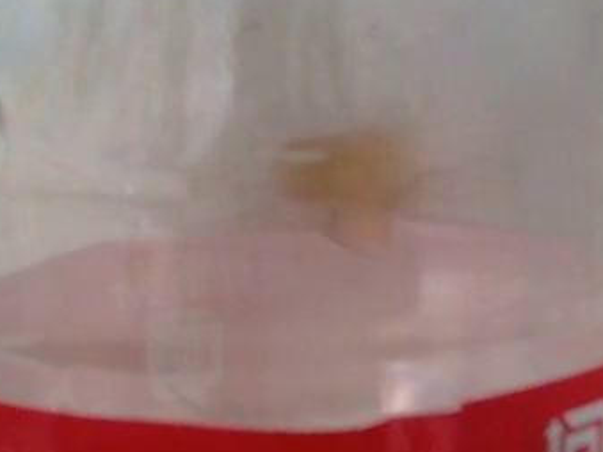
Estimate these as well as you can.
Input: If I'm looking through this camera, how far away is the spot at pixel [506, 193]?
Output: 10.5 cm or so.
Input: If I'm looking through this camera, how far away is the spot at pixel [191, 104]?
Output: 11.1 cm or so.
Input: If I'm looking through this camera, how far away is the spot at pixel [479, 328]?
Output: 10.1 cm or so.
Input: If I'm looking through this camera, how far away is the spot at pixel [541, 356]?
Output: 10.1 cm or so.
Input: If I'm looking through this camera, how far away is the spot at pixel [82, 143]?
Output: 11.5 cm or so.
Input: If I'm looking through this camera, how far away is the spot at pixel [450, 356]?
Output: 9.9 cm or so.
